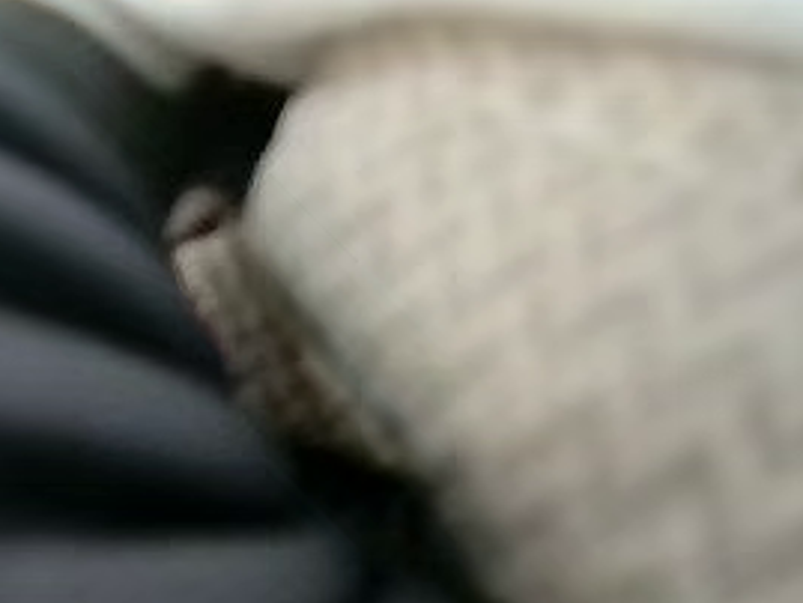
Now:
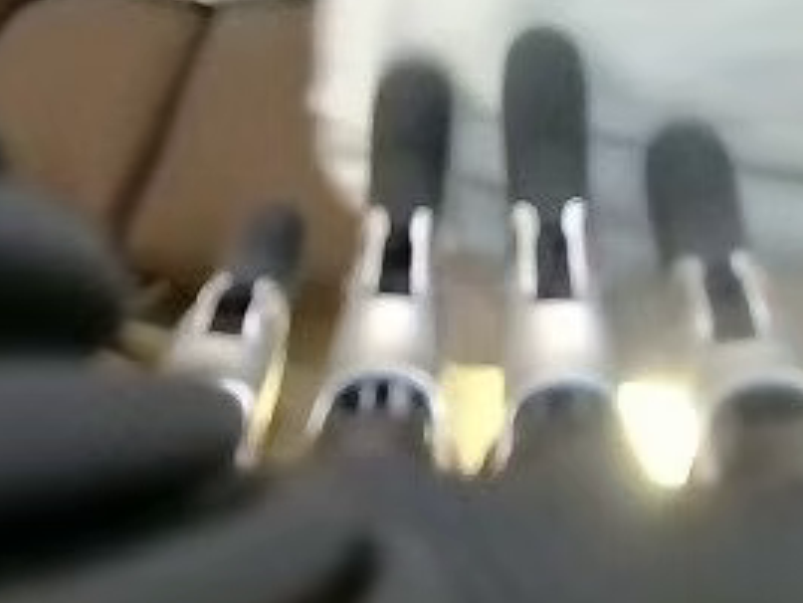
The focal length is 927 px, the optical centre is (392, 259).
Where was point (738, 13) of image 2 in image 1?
out of view
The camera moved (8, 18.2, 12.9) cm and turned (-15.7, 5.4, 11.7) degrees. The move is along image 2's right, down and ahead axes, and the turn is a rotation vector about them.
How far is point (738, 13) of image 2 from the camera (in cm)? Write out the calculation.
Match in image 1: out of view, so can't triangulate
Depth ≈ 12.2 cm
